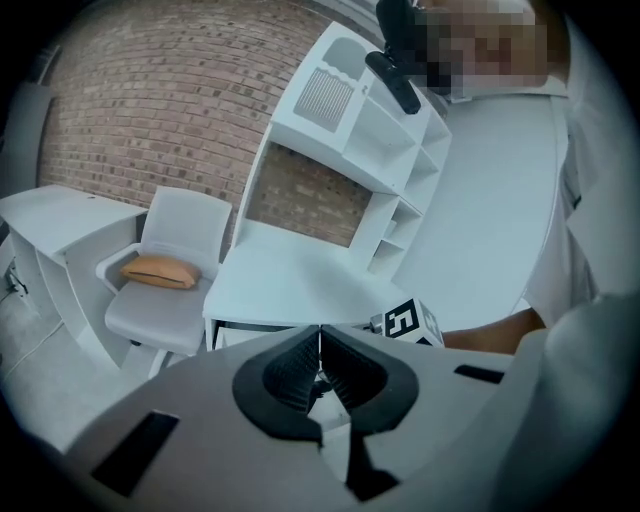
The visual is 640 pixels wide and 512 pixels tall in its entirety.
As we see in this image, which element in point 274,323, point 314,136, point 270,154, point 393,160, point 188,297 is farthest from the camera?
point 393,160

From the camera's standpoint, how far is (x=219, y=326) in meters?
0.360

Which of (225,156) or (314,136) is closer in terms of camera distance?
(314,136)

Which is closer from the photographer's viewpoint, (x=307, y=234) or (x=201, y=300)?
(x=201, y=300)

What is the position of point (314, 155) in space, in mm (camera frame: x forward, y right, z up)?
(654, -18, 474)

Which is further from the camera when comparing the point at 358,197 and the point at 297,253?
the point at 358,197

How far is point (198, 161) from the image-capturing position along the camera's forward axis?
57.1 cm

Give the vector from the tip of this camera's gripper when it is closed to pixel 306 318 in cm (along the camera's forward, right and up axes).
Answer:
(26.9, -3.9, -11.4)

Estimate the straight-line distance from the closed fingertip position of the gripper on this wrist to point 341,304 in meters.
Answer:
0.414

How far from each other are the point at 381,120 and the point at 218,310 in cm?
97.5

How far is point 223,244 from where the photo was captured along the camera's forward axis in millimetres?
783

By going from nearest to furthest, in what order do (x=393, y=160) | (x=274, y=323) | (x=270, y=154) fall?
(x=274, y=323) → (x=270, y=154) → (x=393, y=160)

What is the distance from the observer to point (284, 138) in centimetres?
54.4

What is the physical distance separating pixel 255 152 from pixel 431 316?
35.85 inches

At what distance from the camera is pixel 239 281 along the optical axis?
401 millimetres

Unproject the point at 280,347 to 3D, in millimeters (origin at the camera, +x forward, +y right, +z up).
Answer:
(69, -19, -47)

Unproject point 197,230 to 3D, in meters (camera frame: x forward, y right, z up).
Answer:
(0.636, -0.598, 0.119)

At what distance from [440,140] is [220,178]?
1390 millimetres

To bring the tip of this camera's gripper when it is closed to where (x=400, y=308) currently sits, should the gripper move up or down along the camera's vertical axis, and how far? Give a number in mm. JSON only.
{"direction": "down", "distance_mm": 23}

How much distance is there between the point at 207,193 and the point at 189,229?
0.675 ft

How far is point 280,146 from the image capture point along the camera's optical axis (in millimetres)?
678

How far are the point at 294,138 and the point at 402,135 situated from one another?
1.851 ft

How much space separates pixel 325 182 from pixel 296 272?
580 mm

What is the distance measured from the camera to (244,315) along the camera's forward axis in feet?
1.003

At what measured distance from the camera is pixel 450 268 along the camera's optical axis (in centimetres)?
82.9

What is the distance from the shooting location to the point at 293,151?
0.711m

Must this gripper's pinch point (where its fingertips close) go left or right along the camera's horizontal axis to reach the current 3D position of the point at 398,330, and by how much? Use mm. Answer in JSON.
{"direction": "right", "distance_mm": 97}
